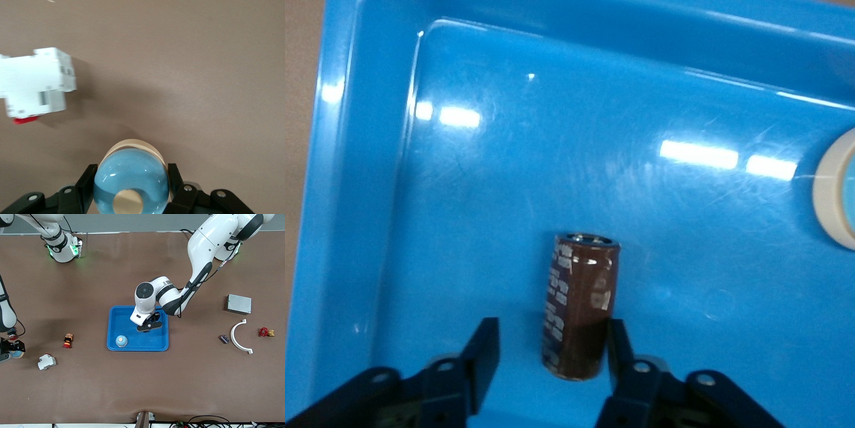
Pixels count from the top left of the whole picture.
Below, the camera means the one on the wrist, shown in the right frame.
[request] What's your best estimate of how long the electrolytic capacitor at 580,305 is?
[reply] About 2.6 inches, I think.
[request] Measure the width of the electrolytic capacitor at 580,305 from the image.
[reply] Maybe 1.2 inches.
[request] Find the distance between the electrolytic capacitor at 580,305 and the tray at 365,178.
[reply] My estimate is 4.3 inches.
